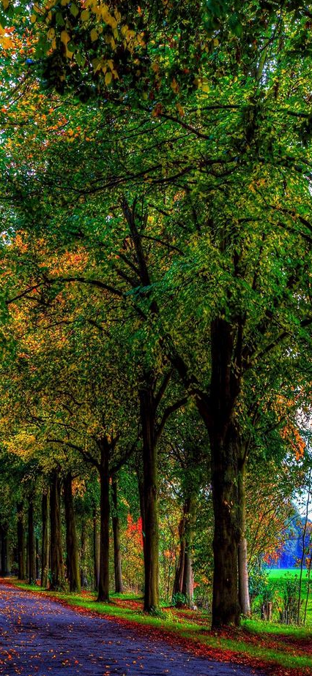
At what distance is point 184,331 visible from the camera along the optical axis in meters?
17.9

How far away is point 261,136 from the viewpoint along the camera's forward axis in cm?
1044

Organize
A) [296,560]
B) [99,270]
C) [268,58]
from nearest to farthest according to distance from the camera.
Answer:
[268,58], [99,270], [296,560]

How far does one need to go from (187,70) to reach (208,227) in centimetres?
704

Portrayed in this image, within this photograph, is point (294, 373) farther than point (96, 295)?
No

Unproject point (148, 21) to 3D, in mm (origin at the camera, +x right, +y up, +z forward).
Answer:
(-75, 3108, 6951)

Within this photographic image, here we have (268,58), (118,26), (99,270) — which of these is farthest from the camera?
(99,270)

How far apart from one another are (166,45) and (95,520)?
36593 millimetres

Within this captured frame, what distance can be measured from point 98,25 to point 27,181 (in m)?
8.91

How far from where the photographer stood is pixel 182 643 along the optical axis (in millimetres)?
15760

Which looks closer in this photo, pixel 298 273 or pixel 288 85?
pixel 288 85

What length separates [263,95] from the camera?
843 cm

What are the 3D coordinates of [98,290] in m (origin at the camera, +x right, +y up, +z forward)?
(-1.69, 1.39, 21.07)

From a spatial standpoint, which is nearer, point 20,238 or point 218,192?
point 218,192

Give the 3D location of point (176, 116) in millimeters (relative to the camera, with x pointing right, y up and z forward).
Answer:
(320, 3515, 11293)

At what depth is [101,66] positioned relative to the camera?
621 centimetres

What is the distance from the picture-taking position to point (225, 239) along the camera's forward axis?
1621 centimetres

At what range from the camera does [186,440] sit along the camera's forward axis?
29.0m

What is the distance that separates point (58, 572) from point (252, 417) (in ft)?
61.8

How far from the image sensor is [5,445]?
33943 millimetres

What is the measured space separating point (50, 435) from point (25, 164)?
51.0 ft

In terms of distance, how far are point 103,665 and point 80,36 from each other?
949cm

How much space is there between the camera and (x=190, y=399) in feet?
57.3
